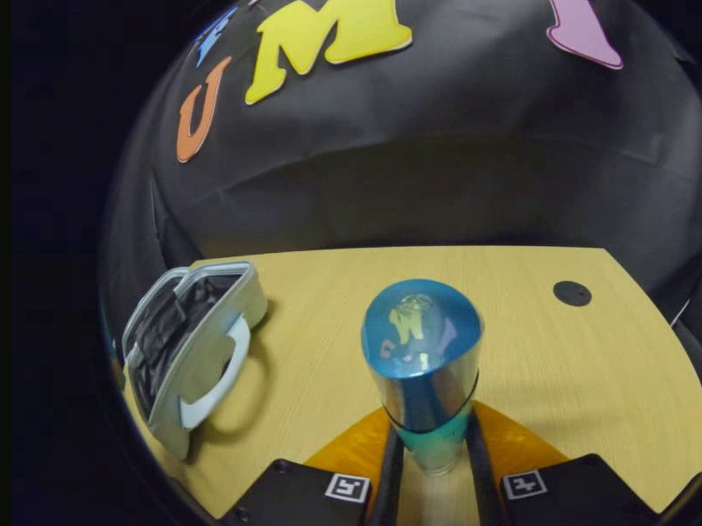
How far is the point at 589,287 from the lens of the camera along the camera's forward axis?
0.240 m

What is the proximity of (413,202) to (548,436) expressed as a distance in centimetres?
37.3

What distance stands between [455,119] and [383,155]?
0.117 meters

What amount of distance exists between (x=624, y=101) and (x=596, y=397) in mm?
437

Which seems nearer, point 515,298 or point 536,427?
point 536,427

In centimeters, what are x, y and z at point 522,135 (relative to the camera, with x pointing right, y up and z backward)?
(20.9, 20.0, -28.3)

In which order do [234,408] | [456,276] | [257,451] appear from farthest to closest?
[456,276], [234,408], [257,451]

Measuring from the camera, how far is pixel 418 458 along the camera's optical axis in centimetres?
10.6

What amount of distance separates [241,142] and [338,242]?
0.291 m

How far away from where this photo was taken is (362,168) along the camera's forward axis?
1.312ft

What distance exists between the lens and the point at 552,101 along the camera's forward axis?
23.7 cm

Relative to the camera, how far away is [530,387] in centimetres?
16.3

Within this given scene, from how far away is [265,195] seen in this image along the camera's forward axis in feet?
1.628

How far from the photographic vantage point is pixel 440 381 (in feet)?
0.204

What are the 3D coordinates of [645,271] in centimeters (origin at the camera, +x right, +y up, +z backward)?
(50.7, -0.7, -28.5)

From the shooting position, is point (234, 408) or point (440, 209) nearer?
point (234, 408)

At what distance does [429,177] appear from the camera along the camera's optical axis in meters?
0.370

